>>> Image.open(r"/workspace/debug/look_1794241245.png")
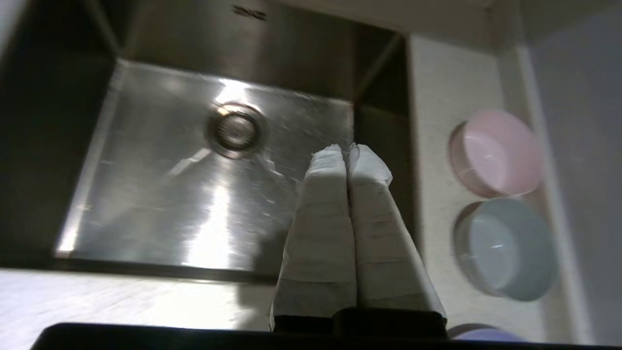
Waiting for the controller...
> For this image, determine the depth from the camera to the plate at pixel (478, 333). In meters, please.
I'd say 0.346 metres.
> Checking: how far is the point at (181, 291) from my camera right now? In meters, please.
I'd estimate 0.309 metres.
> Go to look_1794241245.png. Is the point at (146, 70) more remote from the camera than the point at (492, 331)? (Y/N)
Y
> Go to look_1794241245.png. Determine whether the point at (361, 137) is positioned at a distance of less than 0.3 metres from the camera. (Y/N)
N
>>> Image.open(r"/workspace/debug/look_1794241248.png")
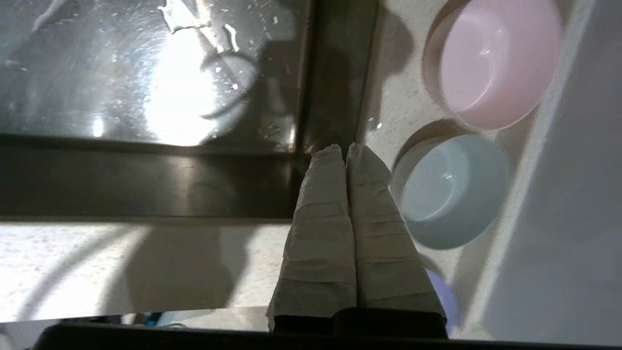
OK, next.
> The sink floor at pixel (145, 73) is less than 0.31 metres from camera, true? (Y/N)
N
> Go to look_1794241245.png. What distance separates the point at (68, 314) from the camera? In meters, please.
0.281 metres or so.
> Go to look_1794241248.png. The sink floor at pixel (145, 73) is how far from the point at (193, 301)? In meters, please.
Roughly 0.319 metres.
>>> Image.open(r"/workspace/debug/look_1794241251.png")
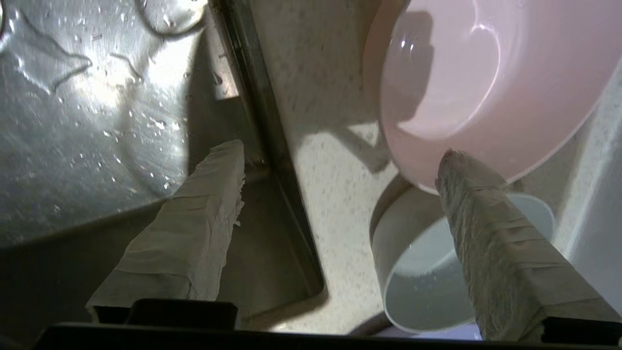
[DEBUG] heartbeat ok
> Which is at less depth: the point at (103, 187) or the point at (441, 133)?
It's the point at (441, 133).
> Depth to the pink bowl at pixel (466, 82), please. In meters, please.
The camera is 0.182 metres from the pink bowl at pixel (466, 82).
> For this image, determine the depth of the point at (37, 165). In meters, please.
Estimated at 0.348 metres.
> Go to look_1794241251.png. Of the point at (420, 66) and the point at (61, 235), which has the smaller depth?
The nearer one is the point at (420, 66).
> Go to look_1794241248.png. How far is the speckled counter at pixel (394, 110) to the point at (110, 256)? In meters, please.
0.309 metres
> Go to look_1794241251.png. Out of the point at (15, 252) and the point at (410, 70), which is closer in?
The point at (410, 70) is nearer.
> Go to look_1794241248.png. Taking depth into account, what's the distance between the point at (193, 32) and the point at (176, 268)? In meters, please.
About 0.324 metres, straight-line.
